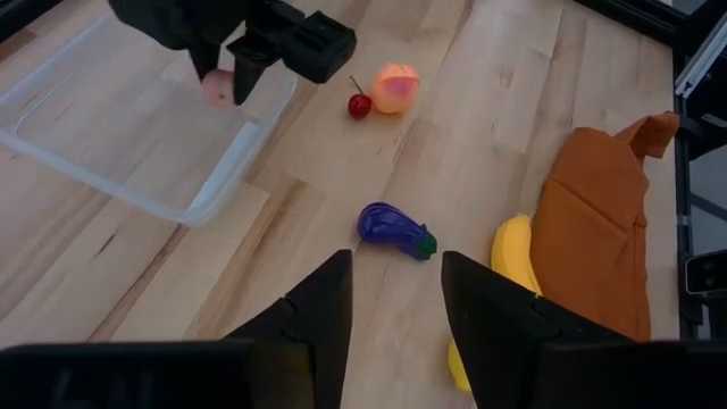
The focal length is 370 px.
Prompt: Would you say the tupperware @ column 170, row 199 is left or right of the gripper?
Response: Left

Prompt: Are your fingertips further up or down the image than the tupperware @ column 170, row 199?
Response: Down

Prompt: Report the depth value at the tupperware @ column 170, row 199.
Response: About 31 cm

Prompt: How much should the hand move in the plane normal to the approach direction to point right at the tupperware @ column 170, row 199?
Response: Left: 18 cm / down: 4 cm

